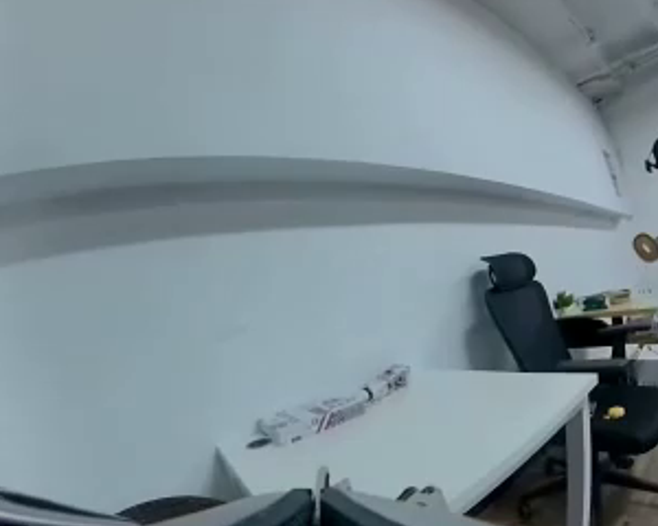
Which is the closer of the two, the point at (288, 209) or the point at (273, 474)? point at (273, 474)
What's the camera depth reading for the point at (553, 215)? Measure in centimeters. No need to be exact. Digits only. 226
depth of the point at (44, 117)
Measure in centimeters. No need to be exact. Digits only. 62
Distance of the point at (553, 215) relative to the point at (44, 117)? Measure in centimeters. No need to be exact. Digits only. 284
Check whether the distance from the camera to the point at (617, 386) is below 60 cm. No.
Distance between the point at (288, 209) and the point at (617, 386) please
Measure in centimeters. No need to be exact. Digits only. 164
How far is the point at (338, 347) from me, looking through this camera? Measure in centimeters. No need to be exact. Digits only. 103
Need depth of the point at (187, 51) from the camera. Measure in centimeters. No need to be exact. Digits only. 86
